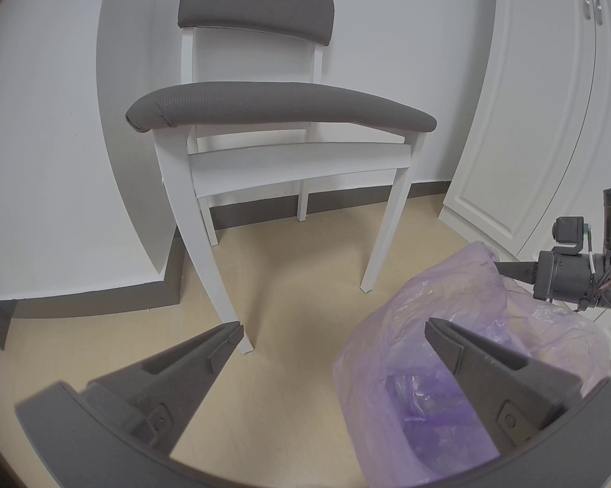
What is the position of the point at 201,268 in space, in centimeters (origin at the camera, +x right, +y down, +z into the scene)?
(-11.9, 2.9, 21.7)

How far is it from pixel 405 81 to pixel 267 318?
913mm

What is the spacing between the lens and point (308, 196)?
744mm

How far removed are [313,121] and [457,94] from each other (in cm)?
105.6

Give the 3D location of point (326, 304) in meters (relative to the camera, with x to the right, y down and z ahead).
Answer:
(0.052, 0.154, 0.492)

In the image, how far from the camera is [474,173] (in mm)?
587

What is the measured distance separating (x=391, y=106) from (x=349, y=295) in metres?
0.446

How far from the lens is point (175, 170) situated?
0.145 metres

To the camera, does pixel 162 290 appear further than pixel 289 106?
Yes

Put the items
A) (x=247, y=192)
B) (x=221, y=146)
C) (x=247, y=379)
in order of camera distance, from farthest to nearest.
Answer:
(x=247, y=192) → (x=221, y=146) → (x=247, y=379)

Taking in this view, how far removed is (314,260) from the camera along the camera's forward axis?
608mm

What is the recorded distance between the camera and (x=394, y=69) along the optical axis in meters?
0.499

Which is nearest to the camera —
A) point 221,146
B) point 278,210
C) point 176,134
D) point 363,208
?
point 176,134

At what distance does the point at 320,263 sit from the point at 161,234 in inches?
17.34

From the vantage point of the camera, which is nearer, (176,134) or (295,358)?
(176,134)

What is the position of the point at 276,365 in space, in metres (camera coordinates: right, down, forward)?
(-0.063, 0.249, 0.376)

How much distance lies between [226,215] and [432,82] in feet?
3.246

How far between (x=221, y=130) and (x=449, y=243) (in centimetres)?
88.9

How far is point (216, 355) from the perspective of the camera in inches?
3.10

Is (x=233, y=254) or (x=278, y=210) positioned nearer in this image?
(x=233, y=254)

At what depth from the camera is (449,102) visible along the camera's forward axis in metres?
0.647

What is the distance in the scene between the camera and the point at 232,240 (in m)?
0.656

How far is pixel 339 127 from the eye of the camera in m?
0.618
